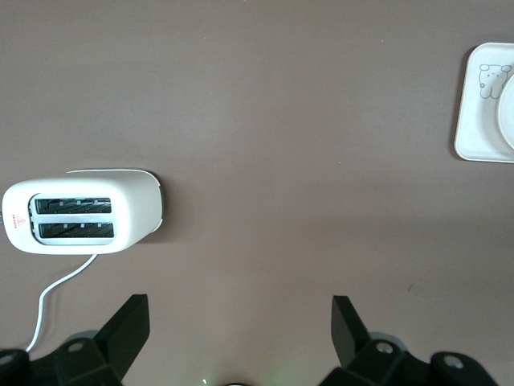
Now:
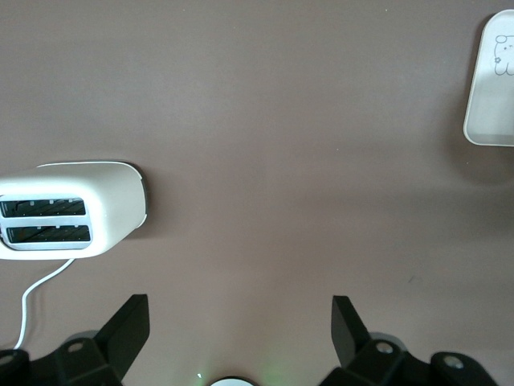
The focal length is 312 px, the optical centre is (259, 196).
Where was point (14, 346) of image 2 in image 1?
[27, 347]
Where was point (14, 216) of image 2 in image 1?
[46, 213]
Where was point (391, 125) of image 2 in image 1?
[388, 141]
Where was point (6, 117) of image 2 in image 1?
[42, 129]
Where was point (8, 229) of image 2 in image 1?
[40, 225]
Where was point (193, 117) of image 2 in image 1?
[209, 131]
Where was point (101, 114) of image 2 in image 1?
[126, 127]
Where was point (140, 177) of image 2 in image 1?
[159, 184]
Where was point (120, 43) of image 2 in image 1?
[147, 65]
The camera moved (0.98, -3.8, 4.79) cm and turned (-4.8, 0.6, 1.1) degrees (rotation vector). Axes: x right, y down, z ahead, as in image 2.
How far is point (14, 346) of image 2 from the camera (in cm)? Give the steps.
In image 1: (27, 347)
Lens distortion: small
With the camera's turn undone = (27, 347) rotated by (4.8, -0.6, -1.1) degrees = (33, 321)
Disparity in y = 321 - 346 = -25 px
Pixels from centre = 321 - 196 = 125 px
Depth = (focal length * move down - pixels from centre * move ahead) / disparity = (312 * (-3.8) - 125 * 4.79) / (-25) = (-1185.6 - 598.75) / (-25) = -1784.35 / (-25) = 71.4 cm
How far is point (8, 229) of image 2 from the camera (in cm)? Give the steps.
In image 1: (40, 225)
Lens distortion: small
With the camera's turn undone = (40, 225) rotated by (4.8, -0.6, -1.1) degrees = (37, 203)
Disparity in x = 37 - 8 = 29 px
Pixels from centre = 37 - 259 = -222 px
Depth = (focal length * move right - pixels from centre * move ahead) / disparity = (312 * 0.98 - (-222) * 4.79) / 29 = (305.76 - (-1063.38)) / 29 = 1369.14 / 29 = 47.2 cm
